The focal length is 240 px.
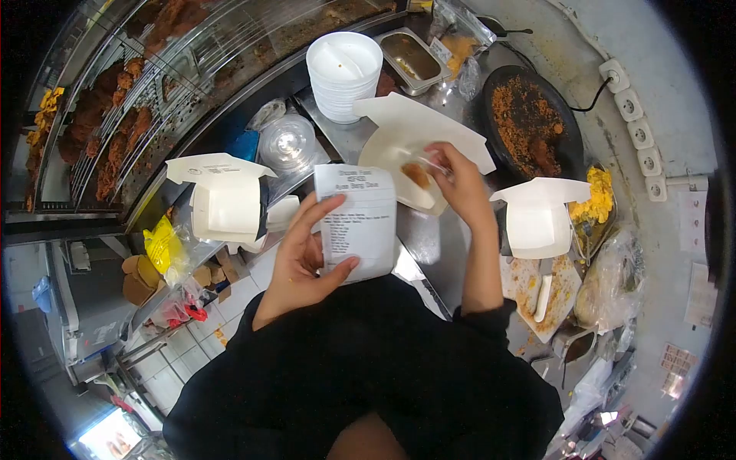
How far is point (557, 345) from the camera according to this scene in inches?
18.81

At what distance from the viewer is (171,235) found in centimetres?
45.8

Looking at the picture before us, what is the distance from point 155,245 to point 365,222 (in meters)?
0.60

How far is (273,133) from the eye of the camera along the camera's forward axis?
0.48 metres

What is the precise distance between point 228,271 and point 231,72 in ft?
3.09

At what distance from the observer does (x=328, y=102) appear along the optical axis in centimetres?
39.9

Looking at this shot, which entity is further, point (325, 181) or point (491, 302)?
point (491, 302)

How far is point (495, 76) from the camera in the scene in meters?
0.43

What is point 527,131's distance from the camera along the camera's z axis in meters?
0.46

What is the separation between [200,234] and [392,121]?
0.49 meters

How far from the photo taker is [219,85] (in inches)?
14.00

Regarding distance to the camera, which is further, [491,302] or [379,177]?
[491,302]

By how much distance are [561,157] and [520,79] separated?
0.24m

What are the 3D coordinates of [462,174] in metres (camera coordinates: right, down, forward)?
(0.131, -0.075, 0.295)

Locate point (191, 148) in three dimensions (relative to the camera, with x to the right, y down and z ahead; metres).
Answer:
(-0.374, -0.172, 0.382)

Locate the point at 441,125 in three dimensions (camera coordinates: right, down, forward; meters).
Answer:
(0.121, -0.168, 0.340)

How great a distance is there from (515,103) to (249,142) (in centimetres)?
66.9

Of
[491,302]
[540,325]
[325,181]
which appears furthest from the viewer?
[540,325]

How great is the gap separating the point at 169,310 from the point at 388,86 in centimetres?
153.6

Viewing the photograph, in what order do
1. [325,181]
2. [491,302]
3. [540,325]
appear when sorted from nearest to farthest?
[325,181], [491,302], [540,325]

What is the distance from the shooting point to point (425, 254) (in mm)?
502

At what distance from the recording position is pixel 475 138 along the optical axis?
334mm
